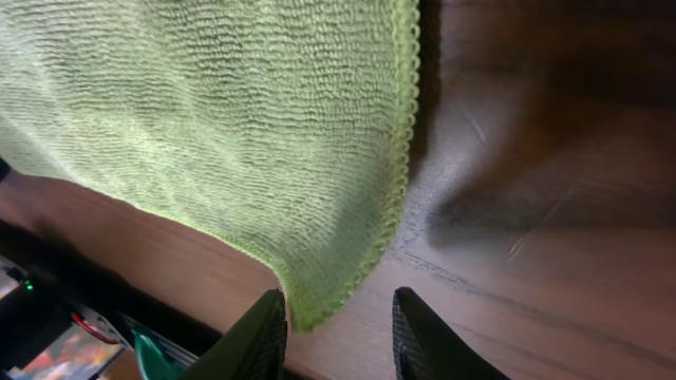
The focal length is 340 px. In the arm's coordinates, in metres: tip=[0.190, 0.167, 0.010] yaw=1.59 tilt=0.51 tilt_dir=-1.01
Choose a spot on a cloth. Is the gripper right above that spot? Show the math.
Cloth: at (217, 109)
Spot straight below the gripper: (337, 307)
Offset right in the picture ≈ -0.050 m
Offset up in the picture ≈ 0.041 m
Picture right, in the arm's axes = (cos(yaw), sin(yaw)) = (cos(1.59), sin(1.59)) = (-0.019, 1.000)
Picture up, in the arm's axes = (-sin(yaw), cos(yaw)) = (-1.000, -0.019)
Move = offset right × picture right + offset up × picture up = -0.050 × (-0.019, 1.000) + 0.041 × (-1.000, -0.019) = (-0.040, -0.051) m
Goal = tip + move = (0.190, 0.167) + (-0.040, -0.051) = (0.150, 0.116) m
Length of the move = √((-0.040)² + (-0.051)²) = 0.065 m
Lined up (within 0.02 m)? 0.065 ≥ 0.02, so no
